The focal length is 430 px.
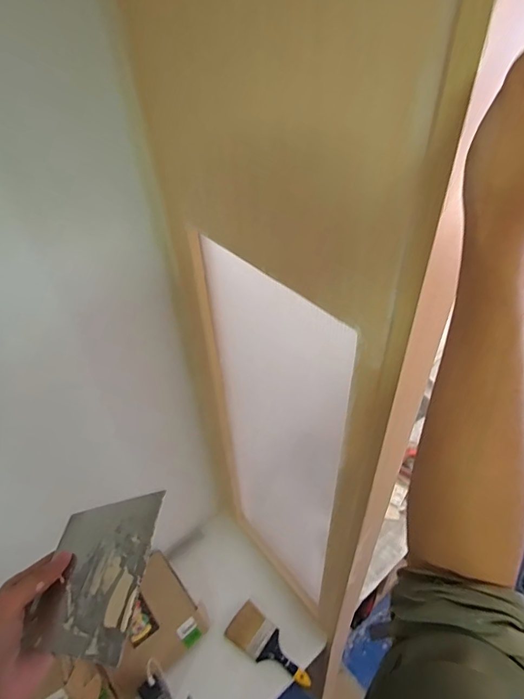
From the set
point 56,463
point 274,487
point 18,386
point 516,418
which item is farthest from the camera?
point 274,487

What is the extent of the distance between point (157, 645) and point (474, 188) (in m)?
1.352

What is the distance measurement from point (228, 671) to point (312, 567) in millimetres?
386

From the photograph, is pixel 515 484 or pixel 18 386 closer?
pixel 515 484

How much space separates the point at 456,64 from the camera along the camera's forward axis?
27.2 centimetres

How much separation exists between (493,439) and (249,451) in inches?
36.69

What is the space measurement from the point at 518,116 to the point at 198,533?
145.3 cm

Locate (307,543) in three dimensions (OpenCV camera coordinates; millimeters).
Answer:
(119, 505, 1116)

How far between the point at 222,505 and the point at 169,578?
11.16 inches

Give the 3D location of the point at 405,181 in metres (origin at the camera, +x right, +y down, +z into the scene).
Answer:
(0.118, -0.138, 0.351)

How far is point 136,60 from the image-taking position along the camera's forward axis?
1.983 feet

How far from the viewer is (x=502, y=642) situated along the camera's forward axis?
251 millimetres

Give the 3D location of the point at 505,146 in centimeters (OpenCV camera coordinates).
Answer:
(11.6, -9.6, 20.4)

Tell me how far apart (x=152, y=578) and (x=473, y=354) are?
4.150ft

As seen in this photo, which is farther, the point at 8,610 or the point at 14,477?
the point at 14,477

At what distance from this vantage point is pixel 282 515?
3.775 ft

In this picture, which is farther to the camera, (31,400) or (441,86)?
(31,400)

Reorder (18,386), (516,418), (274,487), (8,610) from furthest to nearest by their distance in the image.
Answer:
(274,487)
(18,386)
(8,610)
(516,418)

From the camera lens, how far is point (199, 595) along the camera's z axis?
1293mm

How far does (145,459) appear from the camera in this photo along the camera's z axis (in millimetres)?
1139

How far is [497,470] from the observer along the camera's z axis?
0.898ft

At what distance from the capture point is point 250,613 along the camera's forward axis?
1.250m

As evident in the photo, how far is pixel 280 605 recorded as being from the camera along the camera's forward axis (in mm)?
1264
